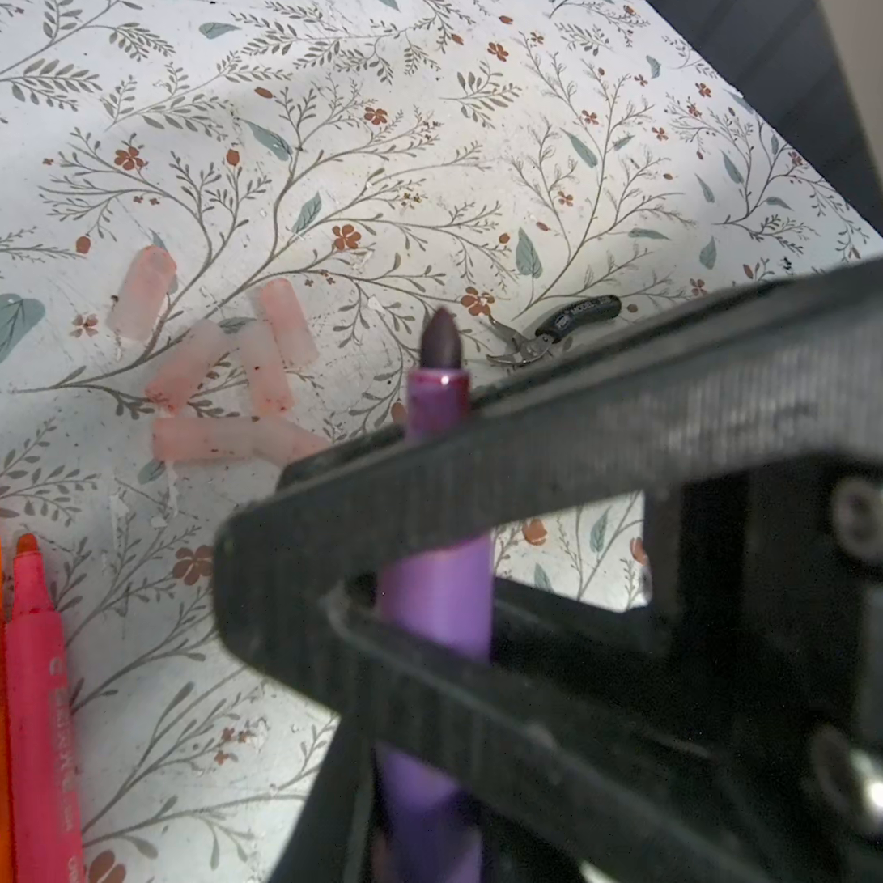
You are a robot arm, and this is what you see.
> What direction, left or right, puts the gripper in line with the outer pink-red pen at pixel (46, 817)?
left
> In the wrist cam, what up/down offset separates the end effector's pointing axis from the outer pink-red pen at pixel (46, 817) (centimeters)? Just the number. Count down as positive.
8
> If we only count the gripper's forward direction, how far is the outer pink-red pen at pixel (46, 817) from the fingertips (centimeters)? Just the number.
2
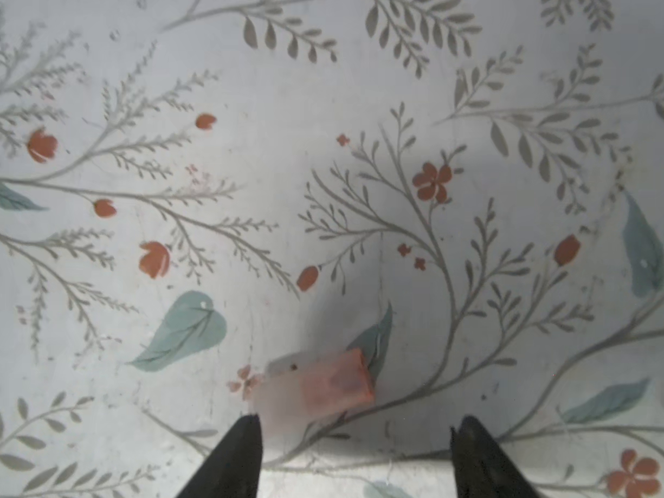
> What direction, left or right, puts the gripper in line with the pale pinkish pen cap?
left
> If we only count the gripper's forward direction, how far is the pale pinkish pen cap from the fingertips (centimeters)? Just the number.
2
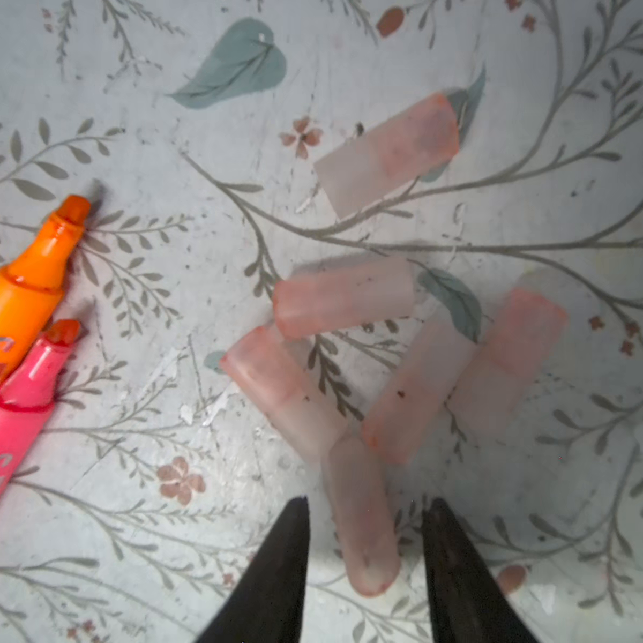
> What direction, left or right, puts the gripper in line with the orange pen at pixel (20, 298)?
left
> If we only count the gripper's forward direction, how far is the pen cap at pixel (412, 143) from the fingertips (centimeters)? Just the number.
4
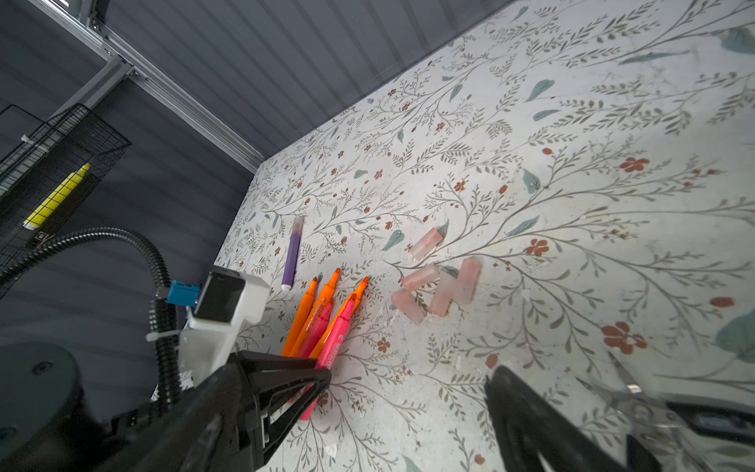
> What direction, left or right, puts the gripper in line with the pink-red pen at pixel (326, 359)?
left
> If we only count the gripper's forward direction, how far is the orange pen at pixel (308, 299) from the fingertips (centimeters)? Just the number.
22
